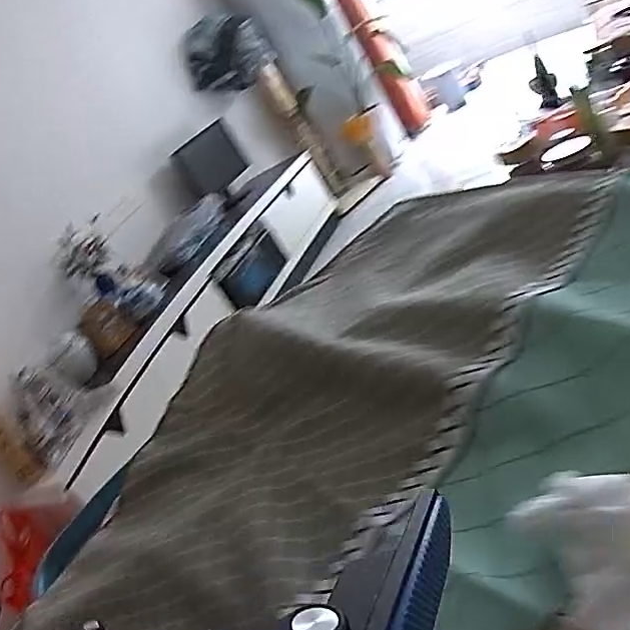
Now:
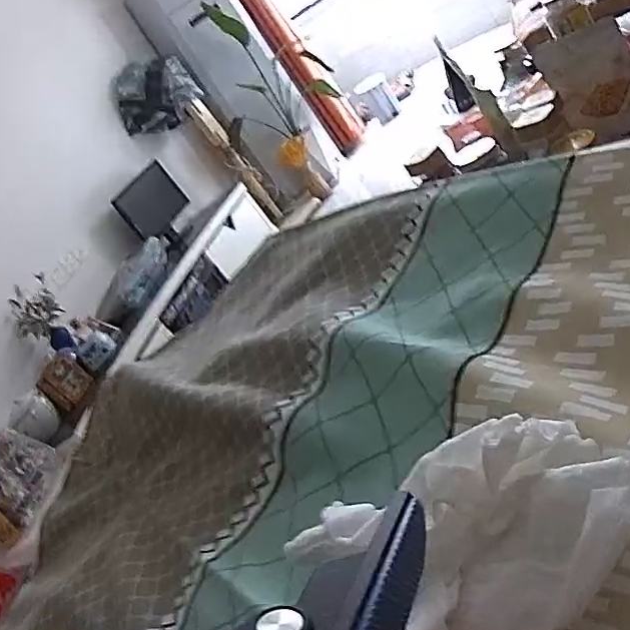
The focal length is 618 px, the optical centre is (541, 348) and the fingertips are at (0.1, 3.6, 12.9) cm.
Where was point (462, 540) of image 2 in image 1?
out of view
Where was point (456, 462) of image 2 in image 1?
out of view
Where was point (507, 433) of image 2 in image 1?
out of view
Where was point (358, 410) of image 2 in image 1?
[569, 381]
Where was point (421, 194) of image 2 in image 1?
[591, 182]
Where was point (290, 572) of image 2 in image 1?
[496, 542]
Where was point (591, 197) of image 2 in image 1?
out of view
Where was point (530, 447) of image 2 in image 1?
out of view
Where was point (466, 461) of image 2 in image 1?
out of view
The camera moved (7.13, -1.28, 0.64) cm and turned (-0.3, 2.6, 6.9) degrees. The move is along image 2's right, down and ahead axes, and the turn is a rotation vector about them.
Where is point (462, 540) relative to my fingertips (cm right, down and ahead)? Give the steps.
Same point in image 1: out of view, so can't triangulate
Depth by eye ~ 16.5 cm
Right of the camera ~ -2.2 cm
Down from the camera ~ 5.4 cm
From the fingertips = (right, down, depth) - fingertips = (-2.2, 5.4, 16.5) - (0.1, 3.6, 12.9) = (-2.3, 1.8, 3.6) cm
Between the fingers? no
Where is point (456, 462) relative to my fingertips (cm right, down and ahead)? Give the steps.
Same point in image 1: out of view, so can't triangulate
Depth by eye ~ 16.2 cm
Right of the camera = (x - centre x) * depth / focal length = (456 - 541) * 16.2 / 618 = -2.2 cm
Down from the camera = (y - centre y) * depth / focal length = (462 - 348) * 16.2 / 618 = 3.0 cm
From the fingertips = (right, down, depth) - fingertips = (-2.2, 3.0, 16.2) - (0.1, 3.6, 12.9) = (-2.3, -0.6, 3.3) cm
Between the fingers? no
